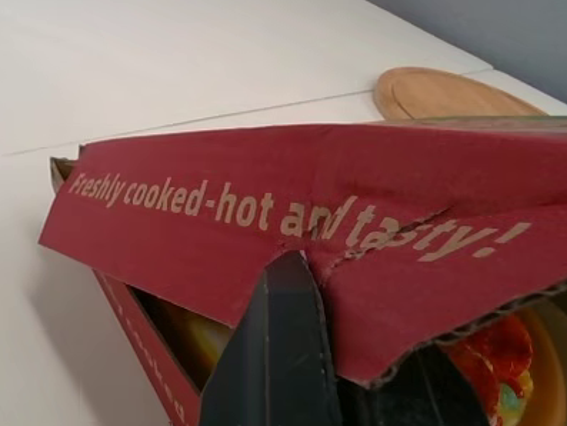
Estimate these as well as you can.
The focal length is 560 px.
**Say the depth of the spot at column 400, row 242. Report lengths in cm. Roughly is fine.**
8 cm

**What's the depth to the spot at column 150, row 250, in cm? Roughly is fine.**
14 cm

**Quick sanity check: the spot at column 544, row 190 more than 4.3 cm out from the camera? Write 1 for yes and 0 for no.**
1

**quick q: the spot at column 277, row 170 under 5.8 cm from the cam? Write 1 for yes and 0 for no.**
0

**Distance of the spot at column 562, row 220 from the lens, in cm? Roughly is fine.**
7 cm

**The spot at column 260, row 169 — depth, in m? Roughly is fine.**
0.12 m

